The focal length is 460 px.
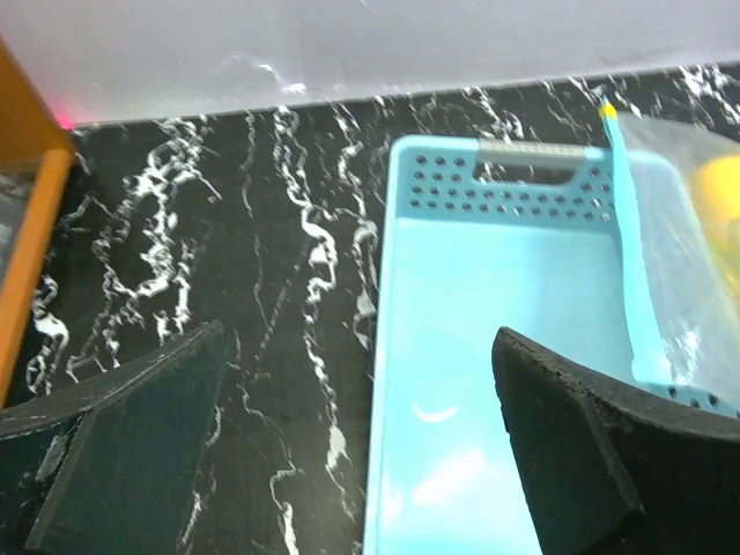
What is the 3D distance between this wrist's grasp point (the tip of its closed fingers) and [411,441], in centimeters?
18.3

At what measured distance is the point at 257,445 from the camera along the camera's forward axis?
0.303m

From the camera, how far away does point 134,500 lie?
0.091 metres

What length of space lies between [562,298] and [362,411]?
0.185 meters

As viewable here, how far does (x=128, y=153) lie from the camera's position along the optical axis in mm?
447

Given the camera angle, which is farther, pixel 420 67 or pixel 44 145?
pixel 420 67

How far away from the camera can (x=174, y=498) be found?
11.0 cm

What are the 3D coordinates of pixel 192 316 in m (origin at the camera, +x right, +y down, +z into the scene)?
(-0.132, 0.028, 0.353)

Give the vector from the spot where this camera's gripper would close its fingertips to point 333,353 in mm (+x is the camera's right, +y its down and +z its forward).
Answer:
(-19, 35, 189)

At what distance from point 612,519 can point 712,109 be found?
22.91 inches

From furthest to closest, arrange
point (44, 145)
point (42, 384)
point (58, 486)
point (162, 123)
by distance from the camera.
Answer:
point (162, 123) > point (44, 145) > point (42, 384) > point (58, 486)

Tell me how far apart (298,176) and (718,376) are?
0.350 metres

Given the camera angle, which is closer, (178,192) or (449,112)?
(178,192)

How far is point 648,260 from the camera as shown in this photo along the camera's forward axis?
0.272 metres

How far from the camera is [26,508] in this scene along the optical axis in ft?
0.205

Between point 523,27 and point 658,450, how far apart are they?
50.8 centimetres

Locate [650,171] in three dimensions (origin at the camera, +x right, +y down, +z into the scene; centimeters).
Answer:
(20.8, -7.8, 32.2)

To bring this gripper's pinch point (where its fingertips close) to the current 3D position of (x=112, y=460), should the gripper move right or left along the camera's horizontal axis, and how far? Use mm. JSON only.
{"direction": "left", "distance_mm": 44}

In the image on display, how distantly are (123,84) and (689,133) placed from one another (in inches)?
20.76

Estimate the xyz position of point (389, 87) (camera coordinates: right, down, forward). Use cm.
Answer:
(3.0, -21.3, 49.7)

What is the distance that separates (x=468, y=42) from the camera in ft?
1.543

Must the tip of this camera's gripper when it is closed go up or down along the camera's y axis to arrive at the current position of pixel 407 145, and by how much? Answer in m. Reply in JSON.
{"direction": "up", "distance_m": 0.120}

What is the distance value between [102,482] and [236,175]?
1.264 ft

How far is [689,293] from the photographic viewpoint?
0.867 ft

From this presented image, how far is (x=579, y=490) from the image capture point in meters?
0.089

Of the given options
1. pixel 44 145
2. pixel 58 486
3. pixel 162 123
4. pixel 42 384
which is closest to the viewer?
pixel 58 486

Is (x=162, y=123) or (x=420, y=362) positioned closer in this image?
(x=420, y=362)
